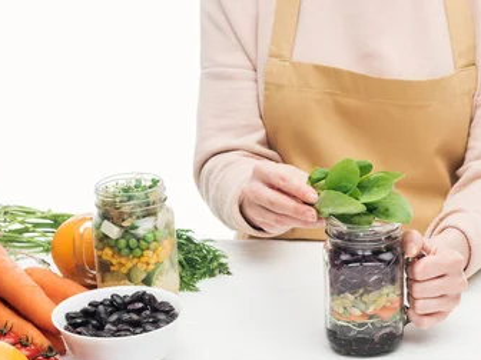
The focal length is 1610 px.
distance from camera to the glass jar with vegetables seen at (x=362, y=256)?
about 1.54 m
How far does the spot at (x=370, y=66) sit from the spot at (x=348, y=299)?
about 0.44 m
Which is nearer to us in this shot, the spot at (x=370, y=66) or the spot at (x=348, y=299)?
the spot at (x=348, y=299)
